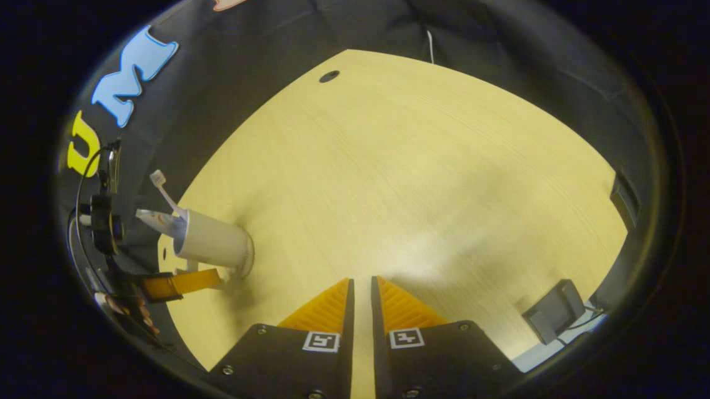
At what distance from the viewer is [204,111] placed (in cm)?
41.4

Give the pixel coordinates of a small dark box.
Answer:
(554,318)

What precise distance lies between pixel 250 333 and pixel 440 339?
0.082m

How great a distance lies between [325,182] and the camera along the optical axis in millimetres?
269

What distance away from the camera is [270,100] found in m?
0.508

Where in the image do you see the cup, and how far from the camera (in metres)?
[213, 240], 0.220 metres

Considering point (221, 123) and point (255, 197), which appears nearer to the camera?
point (255, 197)

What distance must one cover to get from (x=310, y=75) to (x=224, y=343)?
74.6 centimetres

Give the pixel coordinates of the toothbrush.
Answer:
[163,187]

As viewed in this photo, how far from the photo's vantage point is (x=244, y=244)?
0.275 m

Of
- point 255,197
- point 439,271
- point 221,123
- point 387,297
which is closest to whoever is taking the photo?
point 387,297

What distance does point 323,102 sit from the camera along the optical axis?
366 millimetres

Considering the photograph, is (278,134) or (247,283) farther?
(278,134)

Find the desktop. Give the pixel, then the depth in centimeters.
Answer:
(425,183), 20.6 centimeters

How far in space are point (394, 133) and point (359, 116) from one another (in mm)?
80

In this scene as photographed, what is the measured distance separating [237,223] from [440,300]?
1.099 ft

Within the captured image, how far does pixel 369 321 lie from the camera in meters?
0.170

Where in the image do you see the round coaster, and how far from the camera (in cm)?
[249,263], 26.5 cm

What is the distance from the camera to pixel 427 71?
28.9cm

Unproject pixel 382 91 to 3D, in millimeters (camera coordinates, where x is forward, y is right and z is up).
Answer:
(307, 48, 210)

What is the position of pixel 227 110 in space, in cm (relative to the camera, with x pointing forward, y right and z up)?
(46.1, -36.3, 30.0)

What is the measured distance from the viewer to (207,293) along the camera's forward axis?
28.8 centimetres
